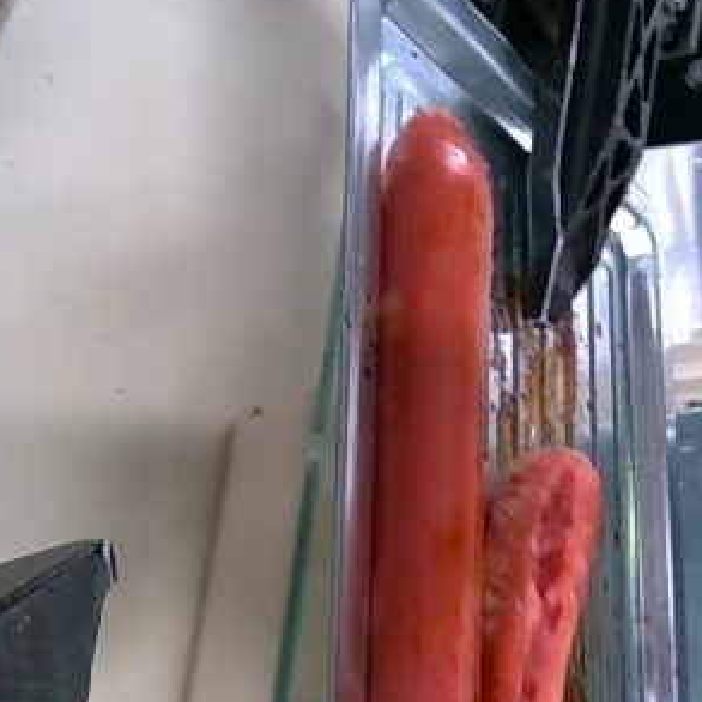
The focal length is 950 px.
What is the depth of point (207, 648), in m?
0.224
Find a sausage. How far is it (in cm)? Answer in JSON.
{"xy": [437, 200], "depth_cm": 14.3}
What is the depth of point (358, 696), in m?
0.138
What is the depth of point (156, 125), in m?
0.235
